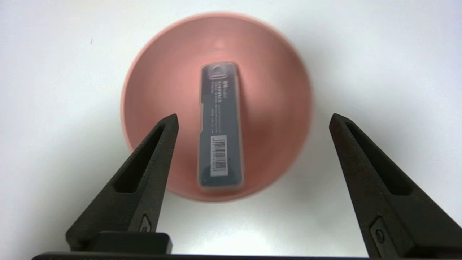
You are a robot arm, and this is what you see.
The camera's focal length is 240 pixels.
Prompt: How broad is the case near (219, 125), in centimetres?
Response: Approx. 3.4cm

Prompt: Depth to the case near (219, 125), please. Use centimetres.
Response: Approx. 19.9cm

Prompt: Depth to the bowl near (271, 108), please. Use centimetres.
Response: Approx. 23.8cm

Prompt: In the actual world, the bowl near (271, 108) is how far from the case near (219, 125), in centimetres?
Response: Approx. 6.6cm

